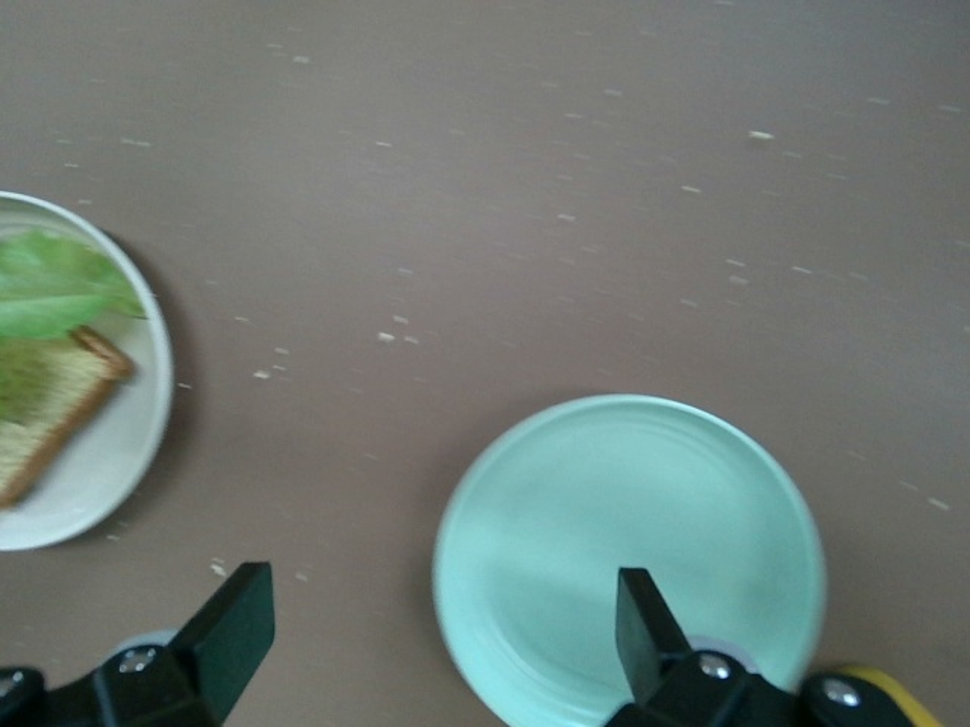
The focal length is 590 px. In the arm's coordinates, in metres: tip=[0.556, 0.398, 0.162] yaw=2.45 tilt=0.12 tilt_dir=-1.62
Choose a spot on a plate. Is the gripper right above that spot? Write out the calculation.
Plate: pixel (603, 483)
Where the gripper would land: (485, 476)
Error right in the picture ≈ 0.063 m
Error up in the picture ≈ -0.009 m
Picture right, in the arm's axes = (cos(yaw), sin(yaw)) = (cos(2.45), sin(2.45)) = (-0.770, 0.638)
Picture up, in the arm's axes = (-sin(yaw), cos(yaw)) = (-0.638, -0.770)
Move = error right · picture right + error up · picture up = 0.063 · (-0.770, 0.638) + (-0.009) · (-0.638, -0.770) = (-0.043, 0.047) m
Target = tip + move = (0.556, 0.398) + (-0.043, 0.047) = (0.513, 0.445) m
Distance to move = √((-0.043)² + 0.047²) = 0.064 m
Lined up (within 0.02 m)? 0.064 ≥ 0.02, so no
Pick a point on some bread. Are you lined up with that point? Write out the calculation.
Bread: pixel (68, 377)
Where the gripper would land: (485, 476)
Error right in the picture ≈ -0.231 m
Error up in the picture ≈ 0.054 m
Picture right, in the arm's axes = (cos(yaw), sin(yaw)) = (cos(2.45), sin(2.45)) = (-0.770, 0.638)
Picture up, in the arm's axes = (-sin(yaw), cos(yaw)) = (-0.638, -0.770)
Move = error right · picture right + error up · picture up = -0.231 · (-0.770, 0.638) + 0.054 · (-0.638, -0.770) = (0.143, -0.189) m
Target = tip + move = (0.556, 0.398) + (0.143, -0.189) = (0.699, 0.209) m
Distance to move = √(0.143² + (-0.189)²) = 0.237 m
Lined up (within 0.02 m)? 0.237 ≥ 0.02, so no
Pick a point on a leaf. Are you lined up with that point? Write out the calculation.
Leaf: pixel (58, 280)
Where the gripper would land: (485, 476)
Error right in the picture ≈ -0.235 m
Error up in the picture ≈ 0.108 m
Picture right, in the arm's axes = (cos(yaw), sin(yaw)) = (cos(2.45), sin(2.45)) = (-0.770, 0.638)
Picture up, in the arm's axes = (-sin(yaw), cos(yaw)) = (-0.638, -0.770)
Move = error right · picture right + error up · picture up = -0.235 · (-0.770, 0.638) + 0.108 · (-0.638, -0.770) = (0.112, -0.233) m
Target = tip + move = (0.556, 0.398) + (0.112, -0.233) = (0.668, 0.165) m
Distance to move = √(0.112² + (-0.233)²) = 0.259 m
Lined up (within 0.02 m)? 0.259 ≥ 0.02, so no
